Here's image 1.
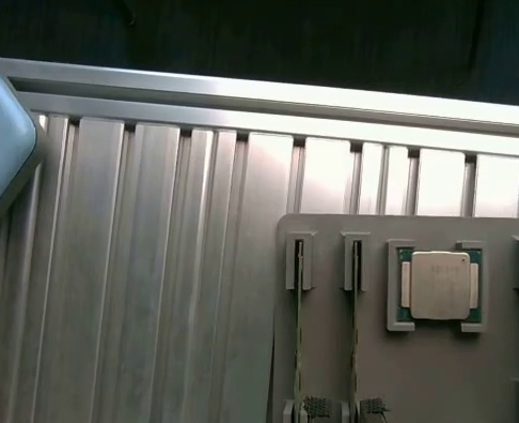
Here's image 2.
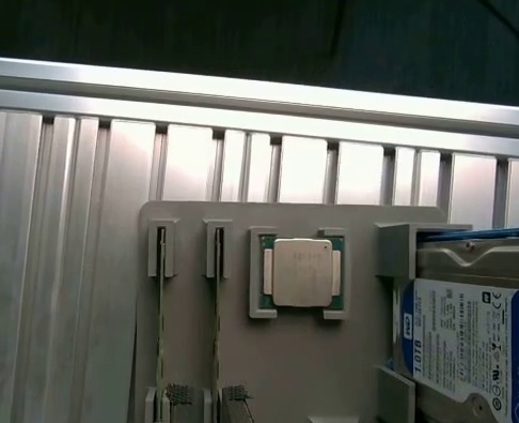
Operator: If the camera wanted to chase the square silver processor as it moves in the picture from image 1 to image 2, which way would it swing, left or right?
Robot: Left.
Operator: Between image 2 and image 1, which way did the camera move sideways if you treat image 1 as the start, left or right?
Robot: Right.
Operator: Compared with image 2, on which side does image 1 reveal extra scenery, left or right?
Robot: Left.
